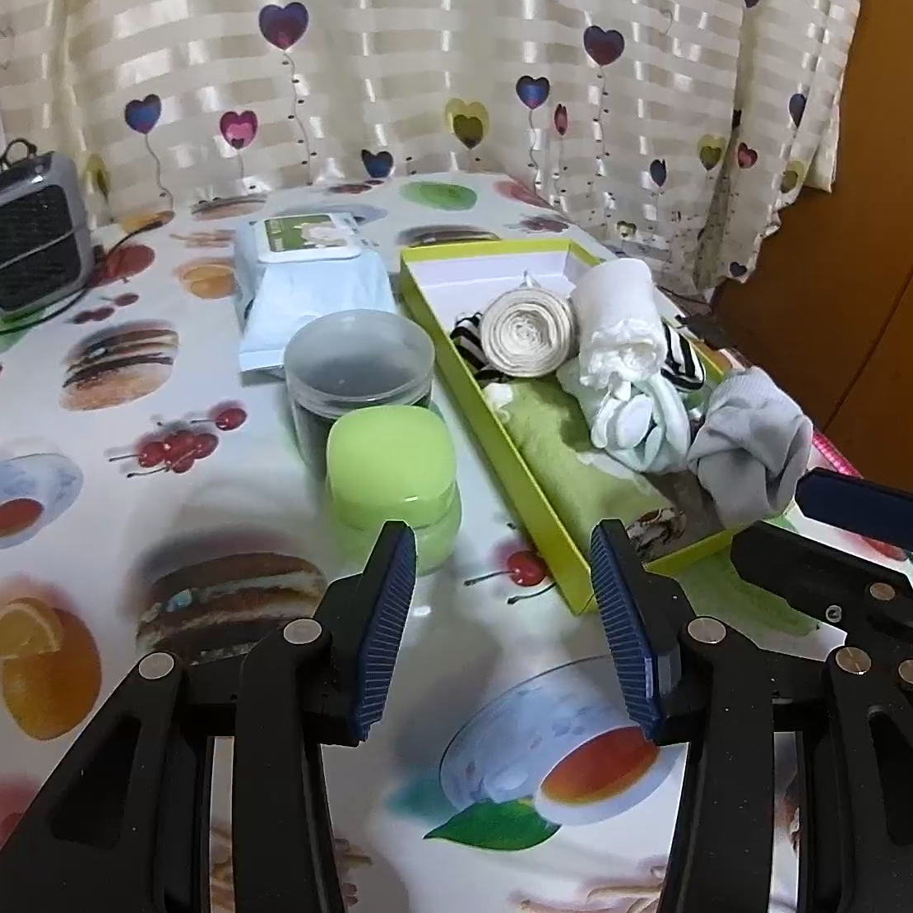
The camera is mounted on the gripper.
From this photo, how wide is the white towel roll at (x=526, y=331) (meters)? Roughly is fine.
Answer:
0.05 m
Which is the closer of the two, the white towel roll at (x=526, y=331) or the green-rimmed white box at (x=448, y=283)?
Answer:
the white towel roll
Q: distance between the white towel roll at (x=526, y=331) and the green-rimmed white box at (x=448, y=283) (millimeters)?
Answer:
166 mm
